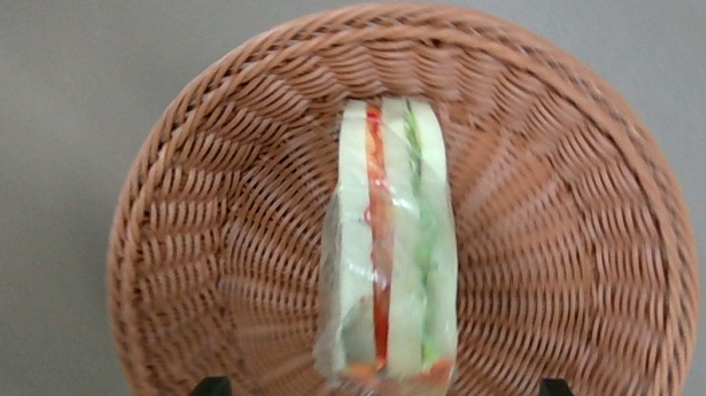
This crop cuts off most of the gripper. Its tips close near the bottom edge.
Operator: how far is the basket at 572,226 in front of gripper along the direction its pointing
(Unit: centimeters)
Robot: 12.8 centimetres
Operator: In the gripper's frame, what is the left/right and up/down move toward the basket at 572,226 (centimeters)?
Robot: right by 9.2 centimetres / up by 2.8 centimetres
Operator: Give the lateral move that would center the gripper on the sandwich at 387,253. (Unit: centimeters)
Robot: left by 0.4 centimetres
Operator: how far forward must the claw go to be level with the sandwich at 387,253
(Unit: centimeters)
Robot: 4.8 centimetres
